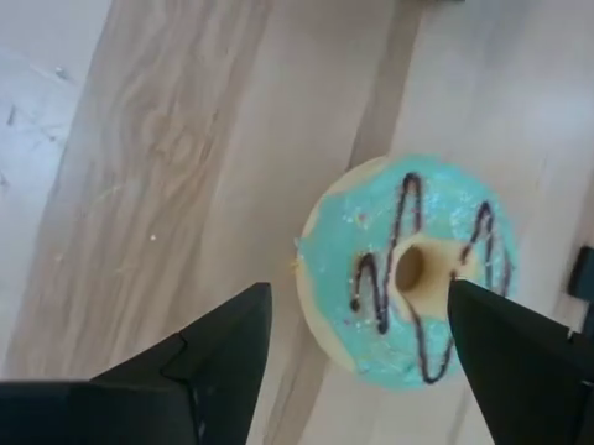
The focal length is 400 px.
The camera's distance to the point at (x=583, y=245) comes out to 19 cm.
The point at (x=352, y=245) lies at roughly 13 cm from the camera.
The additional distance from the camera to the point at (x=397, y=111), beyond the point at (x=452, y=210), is 2 cm.
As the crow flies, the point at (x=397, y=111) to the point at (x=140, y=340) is 13 cm.
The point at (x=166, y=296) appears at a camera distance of 14 cm.
